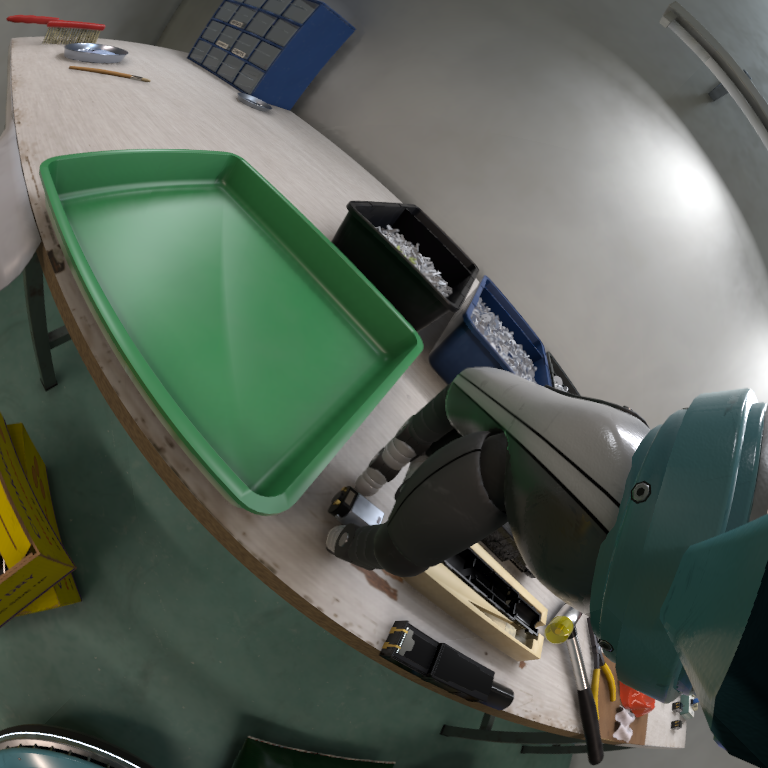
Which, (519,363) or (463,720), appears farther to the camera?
(463,720)

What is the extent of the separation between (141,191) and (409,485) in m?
0.288

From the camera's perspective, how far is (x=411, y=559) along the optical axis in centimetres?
9.2

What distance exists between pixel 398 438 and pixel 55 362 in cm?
102.6

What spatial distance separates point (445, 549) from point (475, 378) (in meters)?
0.061

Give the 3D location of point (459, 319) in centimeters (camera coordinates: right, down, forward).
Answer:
(7.7, -6.6, 32.6)

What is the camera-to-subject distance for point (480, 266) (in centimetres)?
73.2

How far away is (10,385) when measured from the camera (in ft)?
1.522

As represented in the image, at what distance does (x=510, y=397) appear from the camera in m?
0.091

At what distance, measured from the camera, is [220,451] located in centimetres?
14.1

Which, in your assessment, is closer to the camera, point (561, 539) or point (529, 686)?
point (561, 539)

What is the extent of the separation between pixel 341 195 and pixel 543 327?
556 millimetres

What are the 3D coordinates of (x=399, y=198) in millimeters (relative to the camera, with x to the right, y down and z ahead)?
(38, -459, 728)

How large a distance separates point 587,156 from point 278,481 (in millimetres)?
828

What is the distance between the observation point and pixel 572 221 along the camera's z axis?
23.45 inches

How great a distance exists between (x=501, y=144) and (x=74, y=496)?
1.287m

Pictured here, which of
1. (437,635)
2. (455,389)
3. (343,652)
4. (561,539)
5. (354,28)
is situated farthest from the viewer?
(343,652)

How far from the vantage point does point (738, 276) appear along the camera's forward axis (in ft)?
1.437

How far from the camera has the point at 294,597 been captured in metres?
0.133

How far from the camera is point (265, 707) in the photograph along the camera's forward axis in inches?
19.52

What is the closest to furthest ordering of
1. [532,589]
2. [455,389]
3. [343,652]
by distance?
[455,389]
[532,589]
[343,652]

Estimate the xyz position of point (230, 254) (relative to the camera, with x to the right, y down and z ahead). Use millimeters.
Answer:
(-115, -97, 217)

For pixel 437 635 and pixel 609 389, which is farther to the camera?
pixel 609 389
